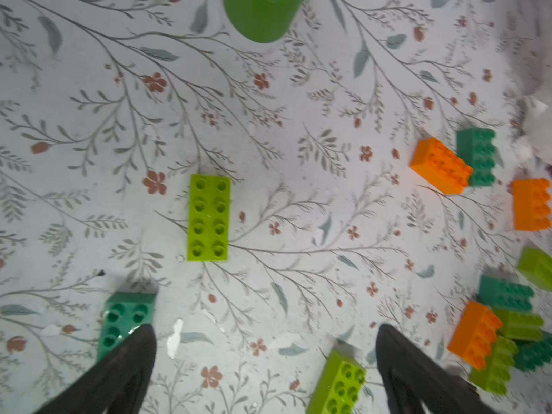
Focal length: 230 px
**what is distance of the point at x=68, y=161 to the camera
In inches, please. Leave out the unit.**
6.7

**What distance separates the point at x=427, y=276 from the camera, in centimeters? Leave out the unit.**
28.2

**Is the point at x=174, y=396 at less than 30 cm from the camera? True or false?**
True.

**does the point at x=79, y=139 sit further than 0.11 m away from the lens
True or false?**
True.

